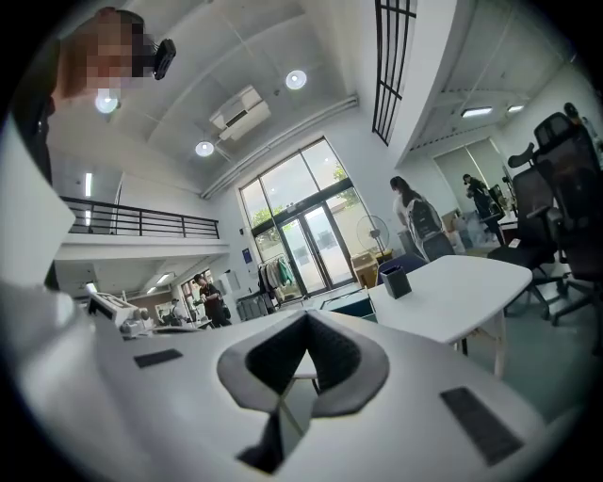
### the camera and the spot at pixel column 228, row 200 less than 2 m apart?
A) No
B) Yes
A) No

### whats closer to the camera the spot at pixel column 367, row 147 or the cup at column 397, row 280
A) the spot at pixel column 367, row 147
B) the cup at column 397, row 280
B) the cup at column 397, row 280

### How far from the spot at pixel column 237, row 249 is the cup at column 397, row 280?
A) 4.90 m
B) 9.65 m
A) 4.90 m

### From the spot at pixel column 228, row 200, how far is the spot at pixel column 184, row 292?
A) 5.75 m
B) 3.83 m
A) 5.75 m

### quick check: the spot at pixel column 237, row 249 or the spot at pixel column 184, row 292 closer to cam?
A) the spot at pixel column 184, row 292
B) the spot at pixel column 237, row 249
B) the spot at pixel column 237, row 249

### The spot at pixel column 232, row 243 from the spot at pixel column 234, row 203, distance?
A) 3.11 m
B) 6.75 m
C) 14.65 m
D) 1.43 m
D) 1.43 m

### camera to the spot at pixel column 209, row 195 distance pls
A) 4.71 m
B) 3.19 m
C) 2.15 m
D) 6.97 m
A) 4.71 m

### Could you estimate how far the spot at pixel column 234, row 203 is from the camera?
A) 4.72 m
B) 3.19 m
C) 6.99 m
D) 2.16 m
A) 4.72 m

